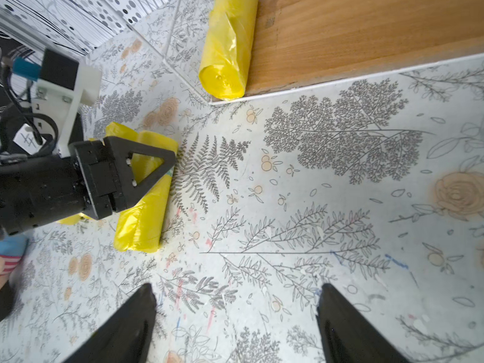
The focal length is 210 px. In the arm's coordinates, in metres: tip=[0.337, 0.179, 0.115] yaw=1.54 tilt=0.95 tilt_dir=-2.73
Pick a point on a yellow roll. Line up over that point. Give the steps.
Yellow roll: at (229, 38)
Going straight down, the gripper lands at: (297, 279)
Error right in the picture ≈ -0.028 m
Error up in the picture ≈ 0.201 m
Picture right, in the arm's axes = (cos(yaw), sin(yaw)) = (cos(1.54), sin(1.54)) = (0.031, 1.000)
Picture up, in the arm's axes = (-sin(yaw), cos(yaw)) = (-1.000, 0.031)
Move = error right · picture right + error up · picture up = -0.028 · (0.031, 1.000) + 0.201 · (-1.000, 0.031) = (-0.202, -0.022) m
New position = tip + move = (0.337, 0.179) + (-0.202, -0.022) = (0.135, 0.157) m
Length of the move = √((-0.202)² + (-0.022)²) = 0.203 m
Lined up already (within 0.02 m)? 0.203 ≥ 0.02, so no
